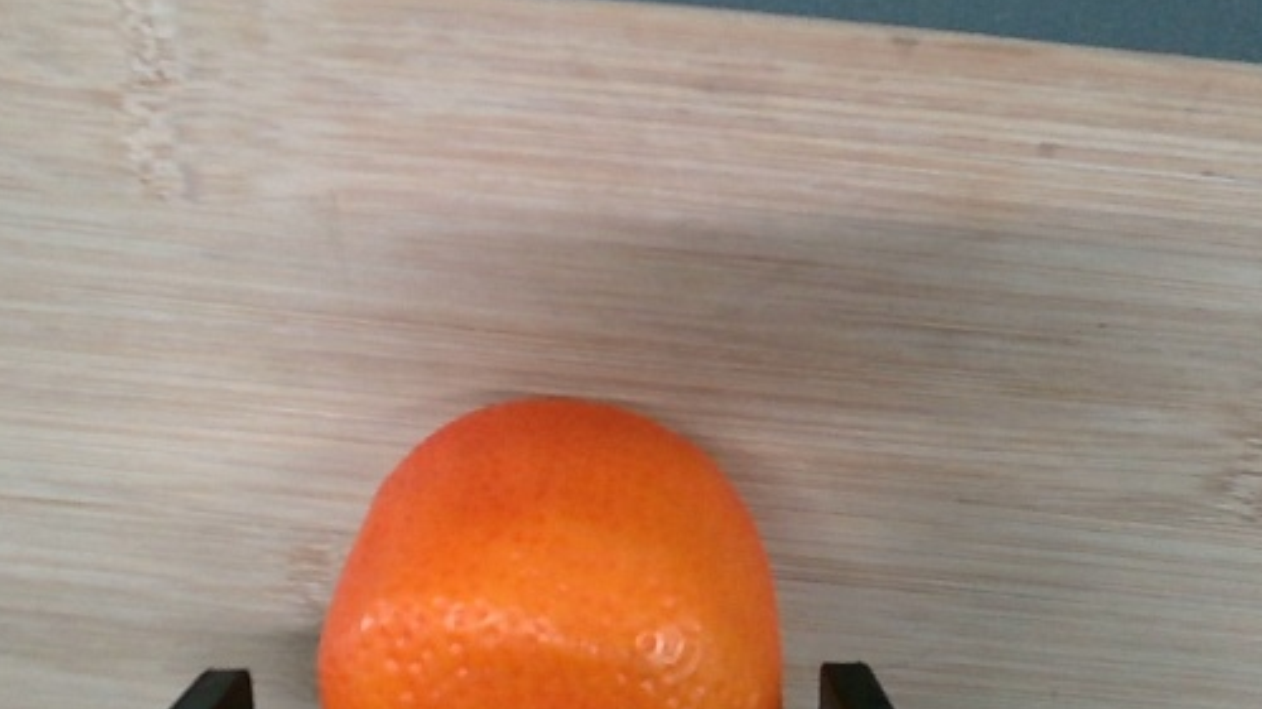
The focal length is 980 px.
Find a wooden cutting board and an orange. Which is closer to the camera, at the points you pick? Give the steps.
Wooden cutting board: at (1026, 324), depth ≈ 15.3 cm
Orange: at (548, 667), depth ≈ 11.7 cm
Comparison: 11.7 < 15.3
Closer to the camera: orange
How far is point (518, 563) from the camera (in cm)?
12.1
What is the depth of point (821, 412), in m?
0.160
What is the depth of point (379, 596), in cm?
12.4
